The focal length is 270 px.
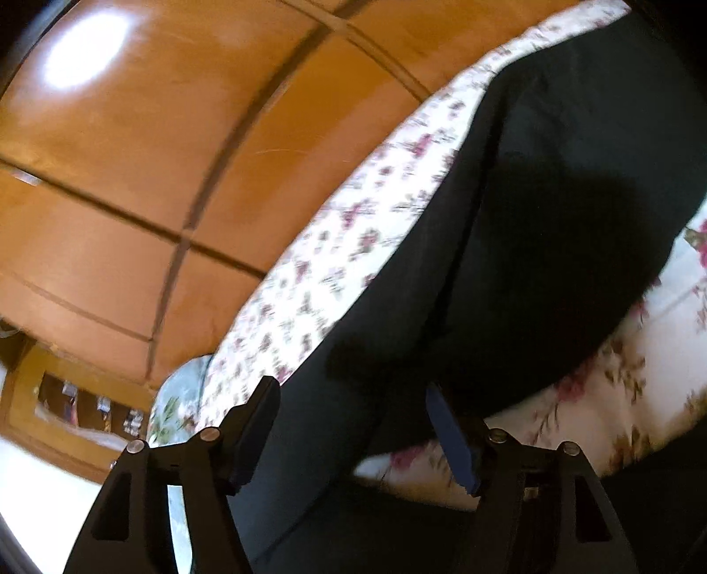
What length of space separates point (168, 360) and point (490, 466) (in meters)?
0.865

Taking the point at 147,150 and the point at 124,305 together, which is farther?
the point at 124,305

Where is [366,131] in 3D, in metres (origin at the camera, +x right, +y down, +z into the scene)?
(0.019, -0.224, 0.296)

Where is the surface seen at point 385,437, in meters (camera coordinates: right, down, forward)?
(0.021, 0.079, 0.149)

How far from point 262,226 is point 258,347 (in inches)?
7.29

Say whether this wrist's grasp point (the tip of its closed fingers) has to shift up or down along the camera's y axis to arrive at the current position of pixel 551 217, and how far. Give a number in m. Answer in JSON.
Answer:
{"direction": "up", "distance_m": 0.082}

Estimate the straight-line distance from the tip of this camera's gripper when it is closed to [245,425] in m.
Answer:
0.062

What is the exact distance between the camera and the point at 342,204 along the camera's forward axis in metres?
0.302

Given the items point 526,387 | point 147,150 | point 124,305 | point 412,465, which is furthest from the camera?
point 124,305

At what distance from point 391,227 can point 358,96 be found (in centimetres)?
19.5

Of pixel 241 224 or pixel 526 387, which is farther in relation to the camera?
pixel 241 224

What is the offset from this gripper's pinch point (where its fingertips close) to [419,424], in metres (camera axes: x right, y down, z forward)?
(0.036, 0.029, 0.008)

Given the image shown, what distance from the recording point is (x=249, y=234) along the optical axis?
40.1 centimetres

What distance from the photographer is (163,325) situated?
0.548m

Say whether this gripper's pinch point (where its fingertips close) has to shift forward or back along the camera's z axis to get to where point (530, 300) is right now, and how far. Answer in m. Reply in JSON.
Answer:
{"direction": "back", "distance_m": 0.022}

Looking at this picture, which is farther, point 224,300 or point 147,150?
point 224,300

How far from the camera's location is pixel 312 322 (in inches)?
10.47

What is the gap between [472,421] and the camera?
80 mm

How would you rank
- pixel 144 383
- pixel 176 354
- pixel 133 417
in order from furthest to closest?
pixel 133 417 > pixel 144 383 > pixel 176 354

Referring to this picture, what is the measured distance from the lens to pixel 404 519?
11.3cm

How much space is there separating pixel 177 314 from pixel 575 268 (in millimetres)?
660

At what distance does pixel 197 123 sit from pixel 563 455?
1.401 ft

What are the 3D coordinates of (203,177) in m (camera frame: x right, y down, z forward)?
(-0.207, -0.181, 0.309)

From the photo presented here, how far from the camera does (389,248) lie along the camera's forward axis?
0.209m

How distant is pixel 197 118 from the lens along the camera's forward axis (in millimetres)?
240

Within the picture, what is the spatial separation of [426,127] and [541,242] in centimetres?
18.6

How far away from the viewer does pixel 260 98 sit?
0.791 feet
